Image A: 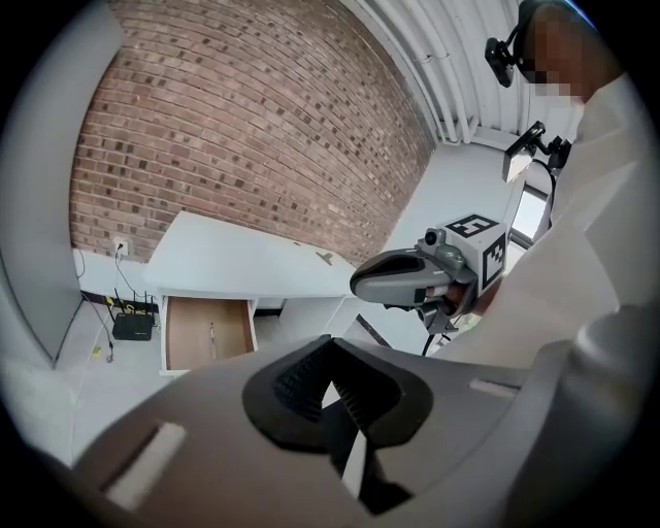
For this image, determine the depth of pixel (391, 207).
About 1.7 m
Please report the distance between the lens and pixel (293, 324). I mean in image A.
About 1.2 m
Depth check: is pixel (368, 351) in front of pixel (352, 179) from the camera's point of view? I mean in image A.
Yep
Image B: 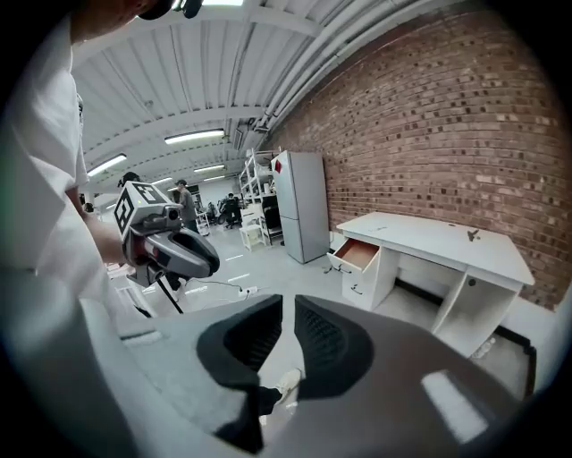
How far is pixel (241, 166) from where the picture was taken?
About 4.9 m
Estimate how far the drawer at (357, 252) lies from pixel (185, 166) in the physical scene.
About 6.2 m
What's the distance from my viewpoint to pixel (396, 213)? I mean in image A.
About 1.8 m
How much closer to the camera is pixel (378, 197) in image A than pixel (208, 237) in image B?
2.7 m
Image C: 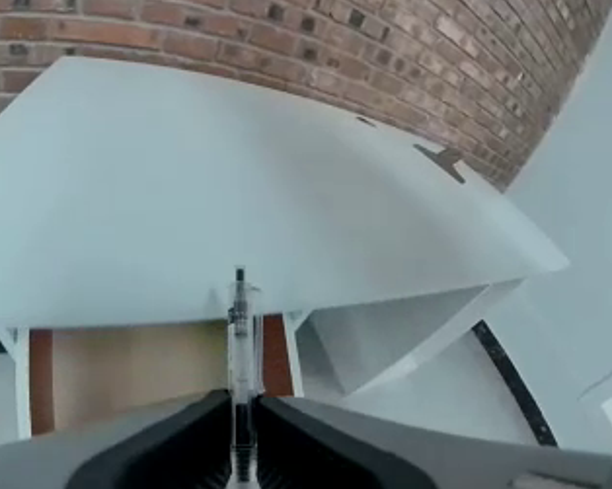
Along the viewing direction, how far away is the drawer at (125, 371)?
About 0.3 m
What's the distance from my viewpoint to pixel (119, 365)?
About 0.3 m
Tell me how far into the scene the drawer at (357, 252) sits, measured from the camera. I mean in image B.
About 1.0 m
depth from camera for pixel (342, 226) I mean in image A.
About 1.4 m
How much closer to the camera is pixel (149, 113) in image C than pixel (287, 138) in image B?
2.1 m
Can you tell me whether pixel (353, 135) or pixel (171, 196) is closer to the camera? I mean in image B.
Pixel (353, 135)
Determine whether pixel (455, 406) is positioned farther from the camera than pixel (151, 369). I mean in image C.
Yep
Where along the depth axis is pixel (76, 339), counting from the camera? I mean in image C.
About 0.3 m
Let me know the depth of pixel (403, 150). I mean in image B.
About 0.9 m
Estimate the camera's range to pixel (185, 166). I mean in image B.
About 4.3 m
